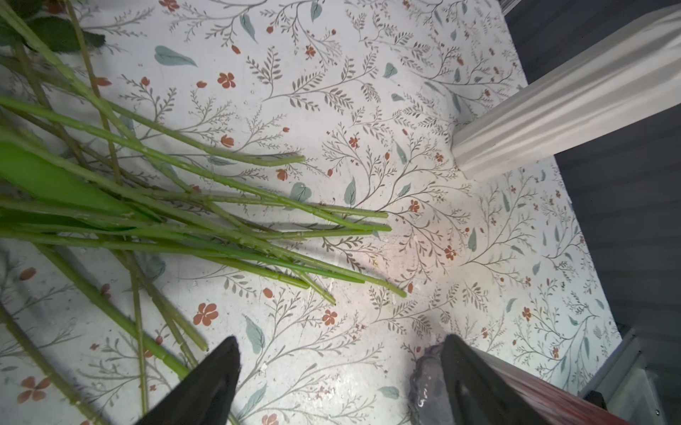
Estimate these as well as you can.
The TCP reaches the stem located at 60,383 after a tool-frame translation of 0.17 metres to the left, 0.07 metres down and 0.03 metres forward.
